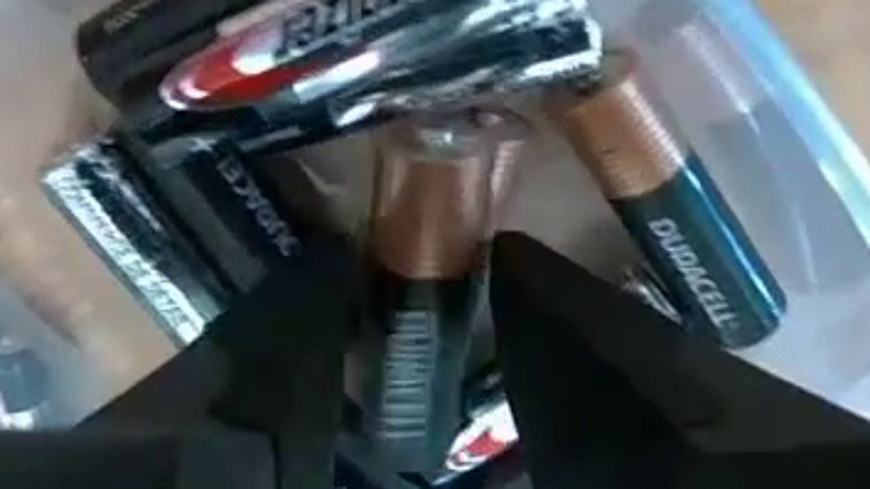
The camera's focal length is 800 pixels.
1. If the image were flipped so that left becomes right, which side of the copper-topped black cylindrical battery at x=645, y=165 would the black-and-copper battery at x=431, y=222 be on, left or right?
Right.
2. If this camera image were flipped horizontally once, which side of the copper-topped black cylindrical battery at x=645, y=165 would the black-and-copper battery at x=431, y=222 be on: left or right?
Right.
